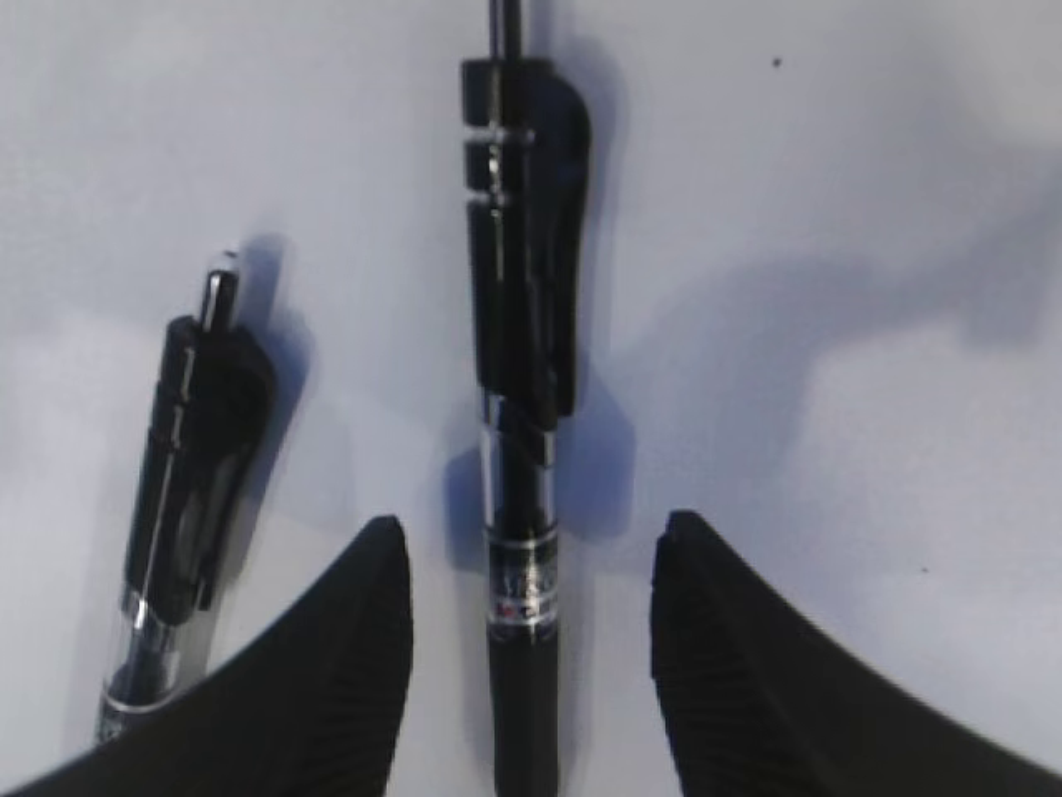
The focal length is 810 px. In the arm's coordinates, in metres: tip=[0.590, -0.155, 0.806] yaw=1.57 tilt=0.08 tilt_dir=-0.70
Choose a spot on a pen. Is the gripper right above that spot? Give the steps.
Pen: pixel (520, 414)
Spot straight below the gripper: (526, 538)
Error right in the image ≈ -0.001 m
Error up in the image ≈ 0.021 m
Image right, in the arm's axes = (cos(yaw), sin(yaw)) = (cos(1.57), sin(1.57)) = (0.001, 1.000)
Image up, in the arm's axes = (-sin(yaw), cos(yaw)) = (-1.000, 0.001)
Move = error right × image right + error up × image up = -0.001 × (0.001, 1.000) + 0.021 × (-1.000, 0.001) = (-0.021, -0.001) m
Target = tip + move = (0.590, -0.155) + (-0.021, -0.001) = (0.569, -0.156) m
Distance to move = √((-0.021)² + (-0.001)²) = 0.021 m
Lined up (within 0.02 m)? 0.021 ≥ 0.02, so no
